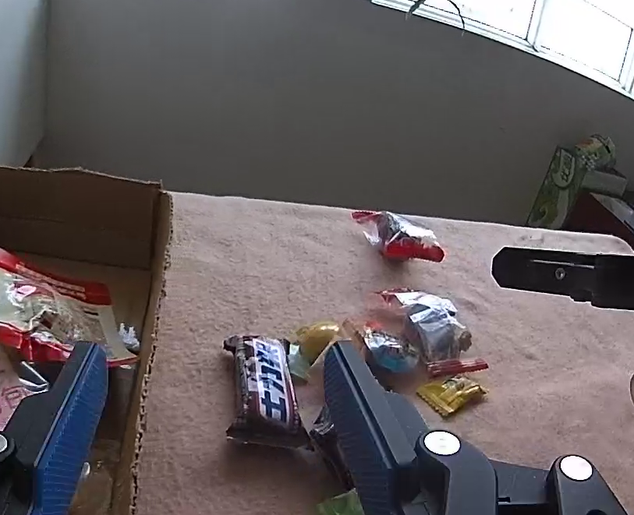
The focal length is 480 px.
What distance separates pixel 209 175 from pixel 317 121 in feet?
0.723

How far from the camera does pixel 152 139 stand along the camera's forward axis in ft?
2.573

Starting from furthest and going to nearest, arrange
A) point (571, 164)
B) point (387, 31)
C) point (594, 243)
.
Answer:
point (571, 164) → point (387, 31) → point (594, 243)

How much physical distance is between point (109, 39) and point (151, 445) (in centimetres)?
69.3

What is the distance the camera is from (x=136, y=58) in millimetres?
699

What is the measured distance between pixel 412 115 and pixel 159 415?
80.2 cm

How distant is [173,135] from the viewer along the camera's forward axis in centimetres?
79.0

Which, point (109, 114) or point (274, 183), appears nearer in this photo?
point (109, 114)

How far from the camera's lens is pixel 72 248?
11.30 inches

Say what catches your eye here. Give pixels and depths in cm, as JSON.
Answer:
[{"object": "red-and-white pouch", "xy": [46, 309], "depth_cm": 20.0}]

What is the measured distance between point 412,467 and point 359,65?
32.55 inches

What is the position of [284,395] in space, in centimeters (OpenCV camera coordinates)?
(-1.4, 6.8, 23.1)

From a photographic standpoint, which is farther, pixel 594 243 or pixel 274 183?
pixel 274 183

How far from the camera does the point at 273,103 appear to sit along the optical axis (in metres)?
0.807

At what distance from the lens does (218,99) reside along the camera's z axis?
77.8 centimetres

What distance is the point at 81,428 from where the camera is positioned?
8.6cm

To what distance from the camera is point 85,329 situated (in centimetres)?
22.0

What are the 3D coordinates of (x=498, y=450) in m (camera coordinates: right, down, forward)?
(0.111, 0.112, 0.253)
